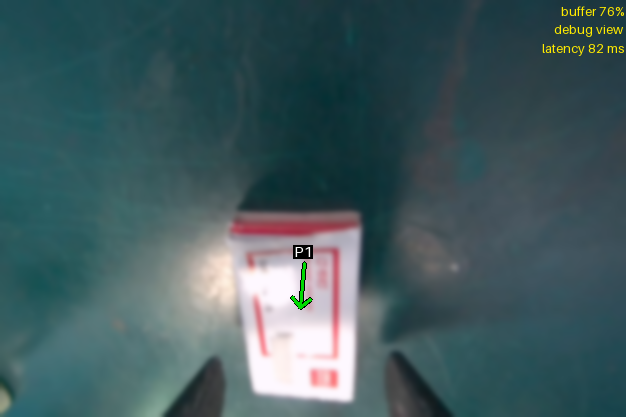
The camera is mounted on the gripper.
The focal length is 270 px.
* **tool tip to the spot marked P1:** 1.1 inches
